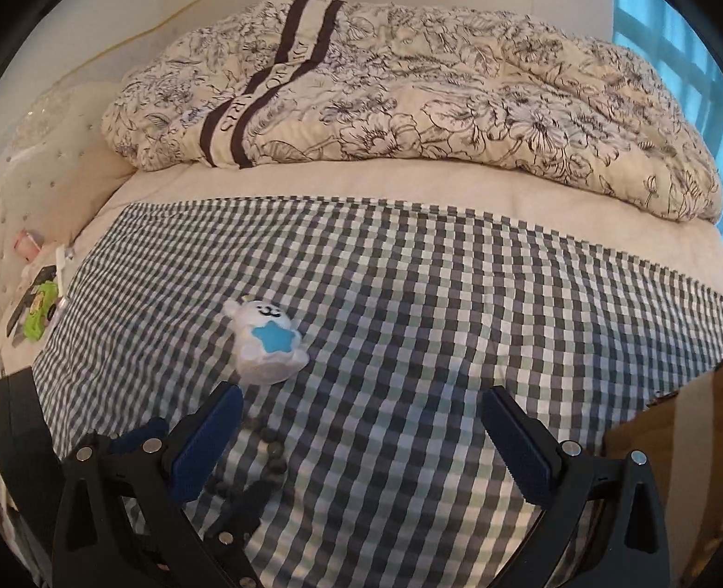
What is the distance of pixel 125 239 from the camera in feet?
1.174

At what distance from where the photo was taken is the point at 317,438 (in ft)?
0.574

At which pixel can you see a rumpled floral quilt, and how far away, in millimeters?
[409,94], 333 millimeters

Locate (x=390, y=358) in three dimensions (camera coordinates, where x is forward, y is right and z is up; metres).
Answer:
(0.203, 0.021, -0.047)

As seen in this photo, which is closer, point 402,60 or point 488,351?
point 488,351

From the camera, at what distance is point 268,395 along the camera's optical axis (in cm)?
19.7

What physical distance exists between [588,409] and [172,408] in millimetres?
335

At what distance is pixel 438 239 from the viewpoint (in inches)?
10.33

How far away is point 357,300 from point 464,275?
95 mm

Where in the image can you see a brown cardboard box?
(663,437)

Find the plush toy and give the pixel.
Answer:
(266,342)

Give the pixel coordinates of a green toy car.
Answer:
(40, 312)

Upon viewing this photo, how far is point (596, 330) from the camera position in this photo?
0.179 metres

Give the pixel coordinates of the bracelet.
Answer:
(273, 451)

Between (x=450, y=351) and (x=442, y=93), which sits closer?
(x=450, y=351)

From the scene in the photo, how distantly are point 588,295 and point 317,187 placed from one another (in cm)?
33.3

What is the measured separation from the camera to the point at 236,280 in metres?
0.271

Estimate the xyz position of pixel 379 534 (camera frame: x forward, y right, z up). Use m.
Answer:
(0.131, 0.011, -0.149)

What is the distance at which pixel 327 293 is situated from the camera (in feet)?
0.804

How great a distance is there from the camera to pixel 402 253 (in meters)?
0.259

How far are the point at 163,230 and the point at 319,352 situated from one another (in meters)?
0.338
